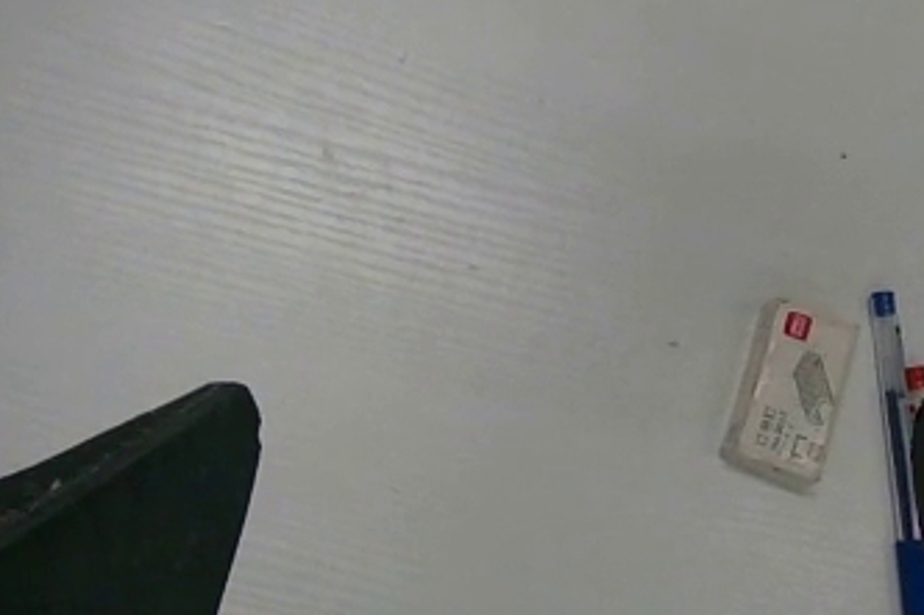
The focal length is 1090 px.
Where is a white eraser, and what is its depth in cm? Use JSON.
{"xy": [786, 407], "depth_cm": 34.8}
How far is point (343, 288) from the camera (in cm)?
34.0
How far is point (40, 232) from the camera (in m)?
0.324
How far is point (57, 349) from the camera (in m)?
0.318
